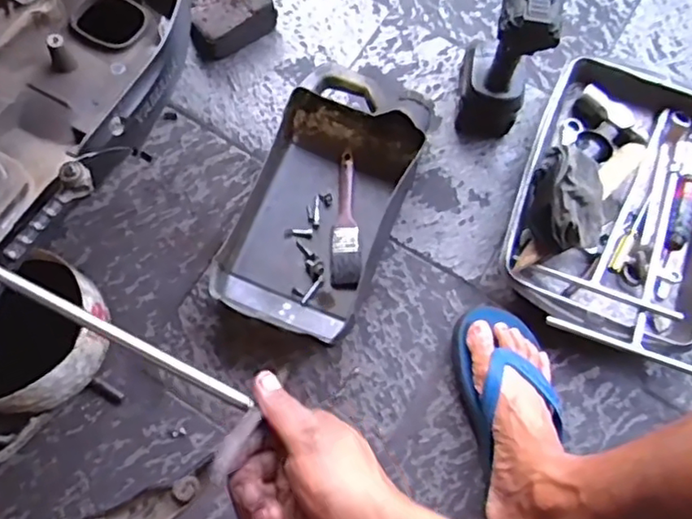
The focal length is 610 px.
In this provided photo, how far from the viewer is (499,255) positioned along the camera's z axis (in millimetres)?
751

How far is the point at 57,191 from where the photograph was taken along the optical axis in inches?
17.40

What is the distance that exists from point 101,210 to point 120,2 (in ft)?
1.106

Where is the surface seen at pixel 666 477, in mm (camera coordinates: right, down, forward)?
(245, 165, 473)

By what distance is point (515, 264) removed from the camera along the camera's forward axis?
739 mm

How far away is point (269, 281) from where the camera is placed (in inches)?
29.48

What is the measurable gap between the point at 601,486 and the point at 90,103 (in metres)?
0.533

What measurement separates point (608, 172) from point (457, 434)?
0.379m

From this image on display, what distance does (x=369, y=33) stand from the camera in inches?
32.96

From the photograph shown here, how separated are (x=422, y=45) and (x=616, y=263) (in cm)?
38.9

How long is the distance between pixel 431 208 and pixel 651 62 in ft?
1.258

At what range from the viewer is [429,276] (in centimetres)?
75.4

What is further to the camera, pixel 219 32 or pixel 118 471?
pixel 219 32

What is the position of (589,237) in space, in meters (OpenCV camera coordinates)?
(0.284, -0.027, 0.707)

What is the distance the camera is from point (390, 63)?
0.823m

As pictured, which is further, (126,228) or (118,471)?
(126,228)

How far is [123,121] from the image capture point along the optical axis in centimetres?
48.5

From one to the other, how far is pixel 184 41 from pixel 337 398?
42.4cm

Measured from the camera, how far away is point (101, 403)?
0.709 metres

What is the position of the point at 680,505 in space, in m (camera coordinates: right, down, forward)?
(0.252, 0.185, 0.469)
